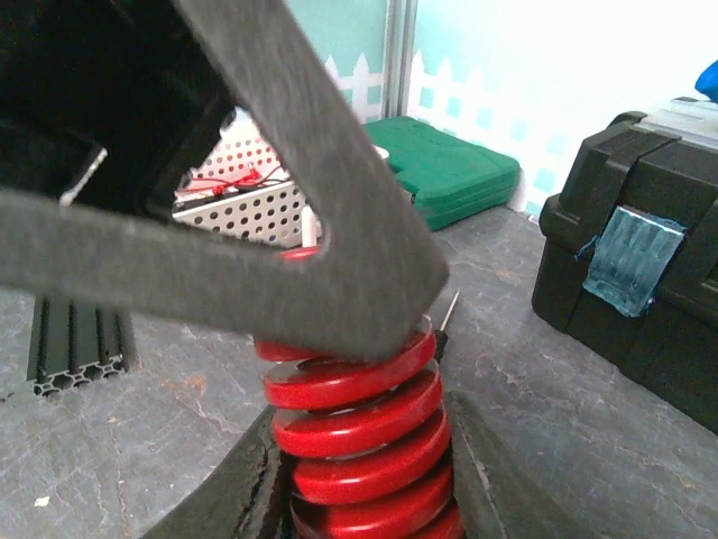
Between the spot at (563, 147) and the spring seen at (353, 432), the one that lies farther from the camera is the spot at (563, 147).
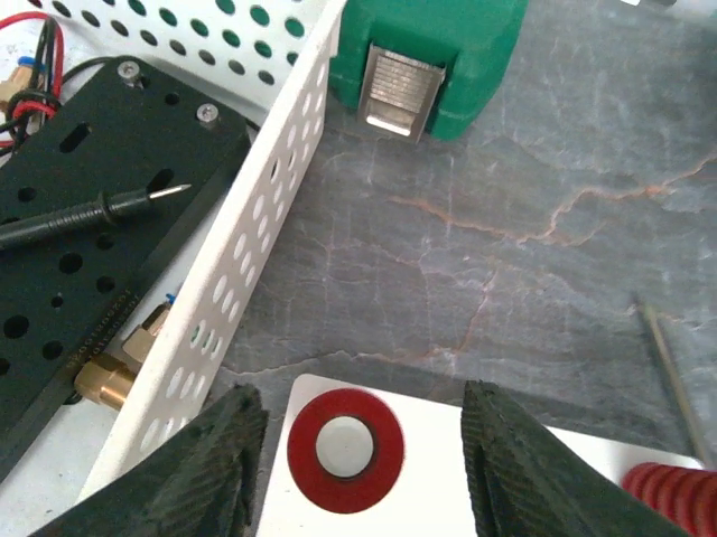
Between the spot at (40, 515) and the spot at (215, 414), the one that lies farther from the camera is the spot at (40, 515).
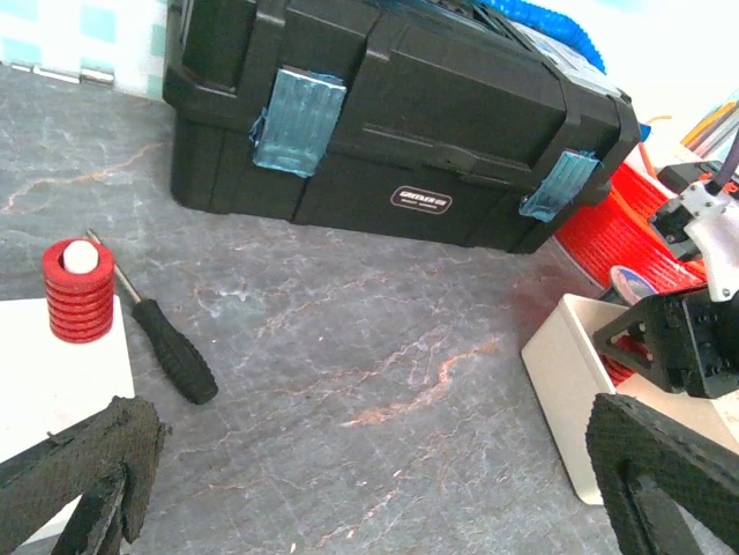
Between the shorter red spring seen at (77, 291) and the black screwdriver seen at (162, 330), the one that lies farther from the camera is the black screwdriver.
